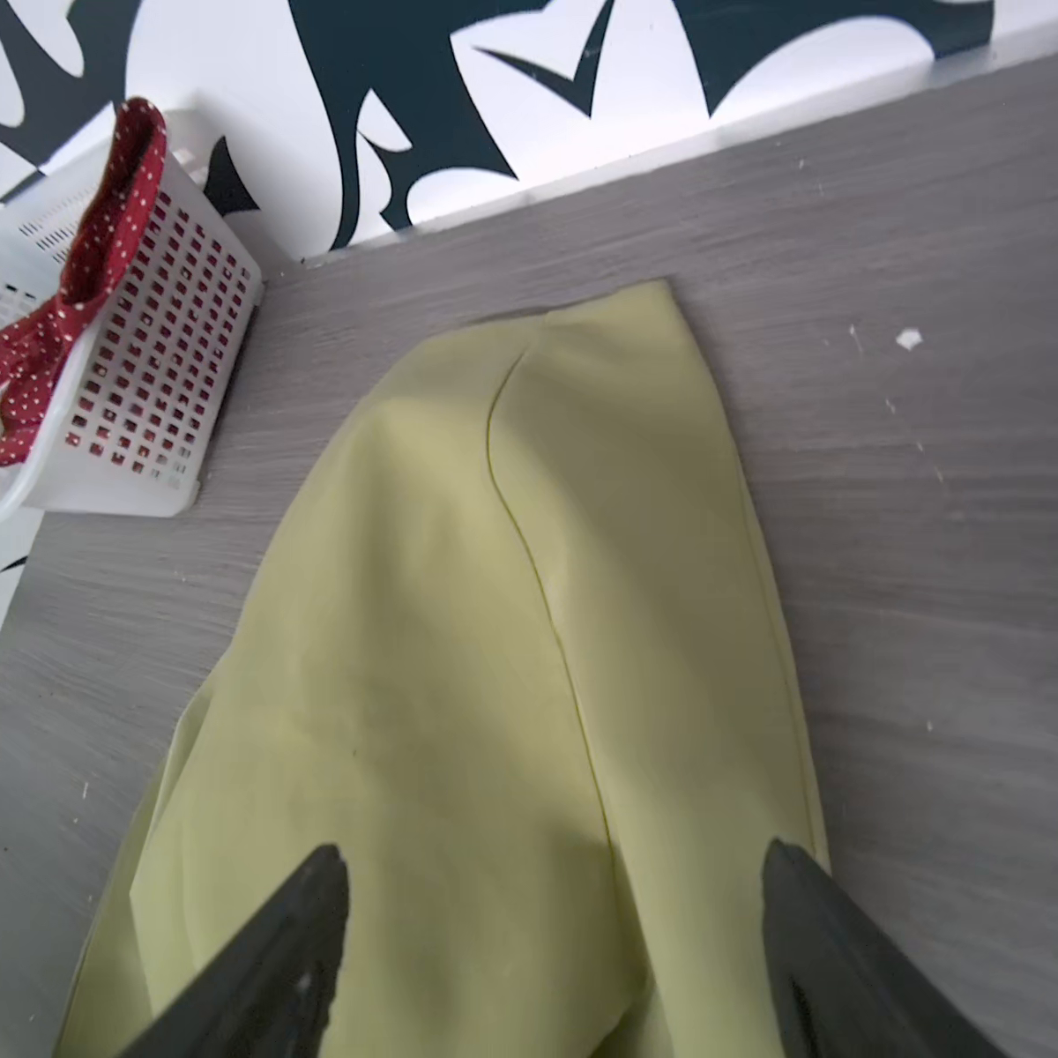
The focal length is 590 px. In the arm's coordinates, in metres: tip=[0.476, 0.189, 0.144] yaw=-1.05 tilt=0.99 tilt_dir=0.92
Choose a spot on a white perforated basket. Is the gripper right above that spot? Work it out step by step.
White perforated basket: at (145, 380)
Going straight down, the gripper lands at: (750, 837)
Gap right in the image ≈ -0.329 m
Gap up in the image ≈ 0.247 m
Image right, in the arm's axes = (cos(yaw), sin(yaw)) = (cos(-1.05), sin(-1.05)) = (0.498, -0.867)
Image up, in the arm's axes = (-sin(yaw), cos(yaw)) = (0.867, 0.498)
Move = gap right · image right + gap up · image up = -0.329 · (0.498, -0.867) + 0.247 · (0.867, 0.498) = (0.050, 0.408) m
New position = tip + move = (0.476, 0.189) + (0.050, 0.408) = (0.526, 0.597) m
Length of the move = √(0.050² + 0.408²) = 0.411 m
Lined up (within 0.02 m)? 0.411 ≥ 0.02, so no
